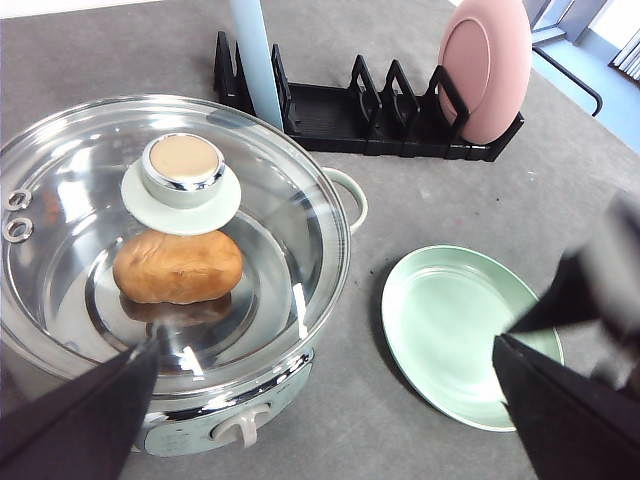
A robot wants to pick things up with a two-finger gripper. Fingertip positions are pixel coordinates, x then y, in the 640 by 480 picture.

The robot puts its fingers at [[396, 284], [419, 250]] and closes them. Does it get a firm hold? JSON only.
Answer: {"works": false, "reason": "finger_hits_object"}

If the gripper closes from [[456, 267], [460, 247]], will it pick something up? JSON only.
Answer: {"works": true}

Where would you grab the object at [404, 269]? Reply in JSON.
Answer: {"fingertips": [[386, 250], [432, 282]]}

